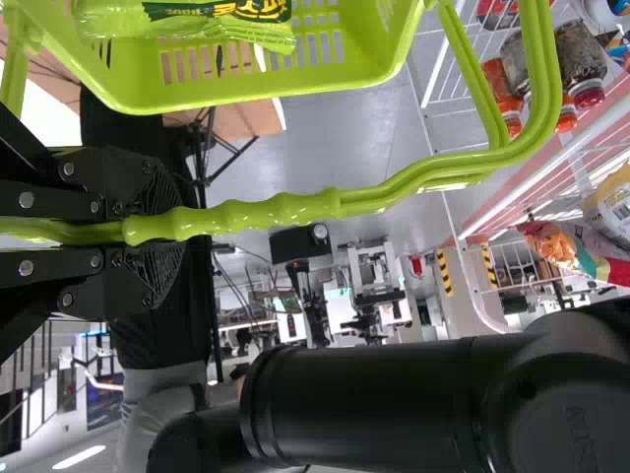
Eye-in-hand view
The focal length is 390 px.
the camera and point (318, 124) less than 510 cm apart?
yes
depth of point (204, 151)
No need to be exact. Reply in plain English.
Point (204, 151) sits about 138 cm away.
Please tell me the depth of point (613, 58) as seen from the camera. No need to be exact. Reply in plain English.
46 cm, roughly.
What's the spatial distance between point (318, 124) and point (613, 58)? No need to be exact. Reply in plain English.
That's roughly 172 cm.
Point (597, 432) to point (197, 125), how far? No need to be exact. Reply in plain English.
Around 148 cm, point to point.
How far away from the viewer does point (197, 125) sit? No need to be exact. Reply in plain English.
It's 144 cm away.
